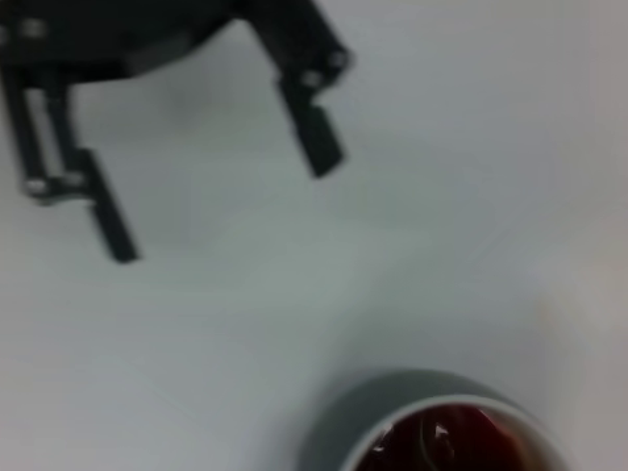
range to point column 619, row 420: 0.33 metres
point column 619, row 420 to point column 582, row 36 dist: 0.16 metres
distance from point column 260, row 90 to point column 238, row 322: 0.10 metres
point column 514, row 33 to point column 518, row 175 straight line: 0.06 metres
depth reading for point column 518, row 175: 0.34 metres
